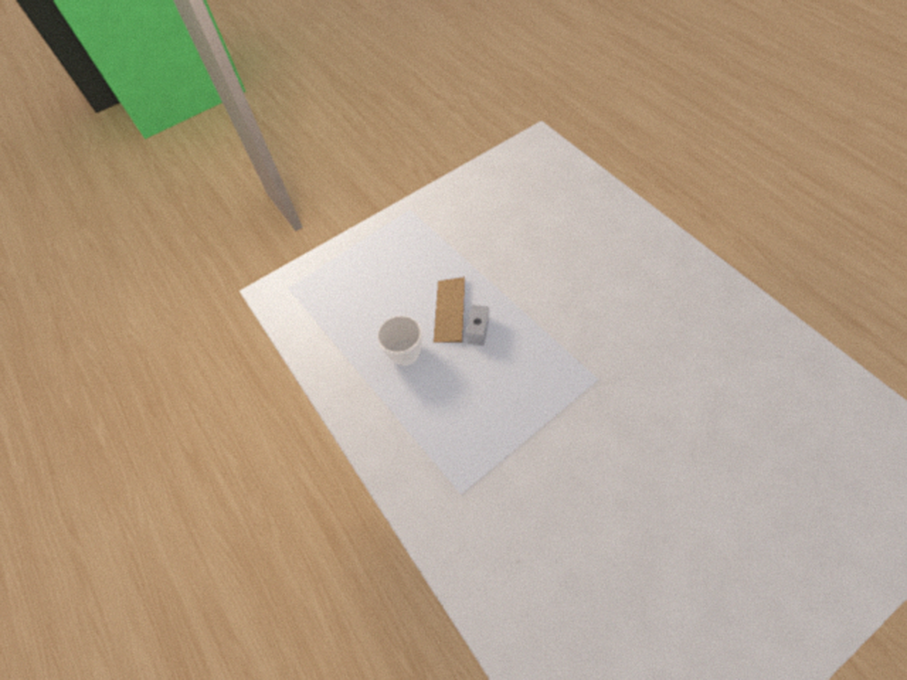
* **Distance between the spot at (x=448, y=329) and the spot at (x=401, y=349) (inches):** 4.0
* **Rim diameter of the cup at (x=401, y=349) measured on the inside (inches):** 3.1
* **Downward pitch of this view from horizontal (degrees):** 58
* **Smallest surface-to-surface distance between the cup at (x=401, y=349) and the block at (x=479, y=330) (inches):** 3.3
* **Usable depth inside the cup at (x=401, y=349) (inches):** 2.6
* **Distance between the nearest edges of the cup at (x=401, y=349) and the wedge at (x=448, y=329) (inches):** 1.1
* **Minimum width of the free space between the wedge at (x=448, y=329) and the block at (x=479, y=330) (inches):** 0.4
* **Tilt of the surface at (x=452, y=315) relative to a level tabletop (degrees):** 13
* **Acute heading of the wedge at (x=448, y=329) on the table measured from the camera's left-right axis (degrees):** 87
